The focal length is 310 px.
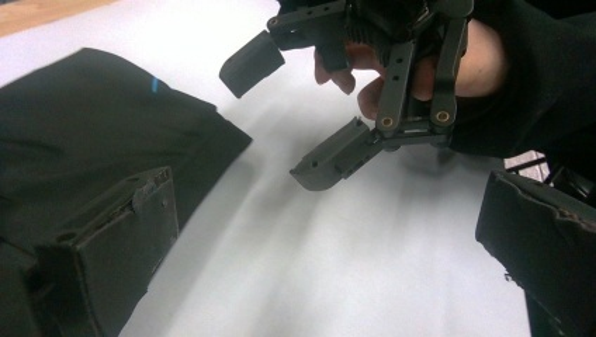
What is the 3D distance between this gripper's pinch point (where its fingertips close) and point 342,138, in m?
0.035

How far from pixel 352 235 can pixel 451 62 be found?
136 mm

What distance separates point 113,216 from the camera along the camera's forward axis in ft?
0.209

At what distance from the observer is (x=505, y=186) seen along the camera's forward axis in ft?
0.256

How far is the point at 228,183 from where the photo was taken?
231 millimetres

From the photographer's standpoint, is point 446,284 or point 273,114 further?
point 273,114

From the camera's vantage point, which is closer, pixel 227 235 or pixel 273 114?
pixel 227 235

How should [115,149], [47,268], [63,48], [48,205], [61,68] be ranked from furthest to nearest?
[63,48], [61,68], [115,149], [48,205], [47,268]

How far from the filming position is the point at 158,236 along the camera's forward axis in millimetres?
80

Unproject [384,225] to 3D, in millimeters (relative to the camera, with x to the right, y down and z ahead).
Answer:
(67, 44, 238)

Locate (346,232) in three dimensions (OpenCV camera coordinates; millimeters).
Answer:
(36, 47, 226)

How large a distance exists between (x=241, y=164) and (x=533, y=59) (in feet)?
0.674

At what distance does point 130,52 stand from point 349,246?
29.1 centimetres

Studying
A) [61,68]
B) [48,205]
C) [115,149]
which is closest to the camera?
[48,205]

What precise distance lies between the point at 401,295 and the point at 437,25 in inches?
6.44

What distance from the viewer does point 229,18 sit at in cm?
40.8

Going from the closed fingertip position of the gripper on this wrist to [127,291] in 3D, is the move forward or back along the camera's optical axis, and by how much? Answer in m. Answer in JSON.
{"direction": "back", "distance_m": 0.046}

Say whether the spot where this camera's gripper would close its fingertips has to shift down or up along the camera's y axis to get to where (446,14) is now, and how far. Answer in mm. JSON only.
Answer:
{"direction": "up", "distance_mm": 83}

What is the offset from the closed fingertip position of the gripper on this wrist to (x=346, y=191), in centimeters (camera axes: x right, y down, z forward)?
(3.0, 1.1, 13.9)

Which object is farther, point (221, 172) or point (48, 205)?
point (221, 172)

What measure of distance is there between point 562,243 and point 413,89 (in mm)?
104

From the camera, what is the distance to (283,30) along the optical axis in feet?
0.614

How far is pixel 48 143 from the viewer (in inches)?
7.84

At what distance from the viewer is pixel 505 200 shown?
78 millimetres

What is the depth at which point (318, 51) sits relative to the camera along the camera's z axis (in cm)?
20.9

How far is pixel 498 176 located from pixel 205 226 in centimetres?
17.2

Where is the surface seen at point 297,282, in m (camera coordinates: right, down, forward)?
(-0.001, 0.072, 0.192)
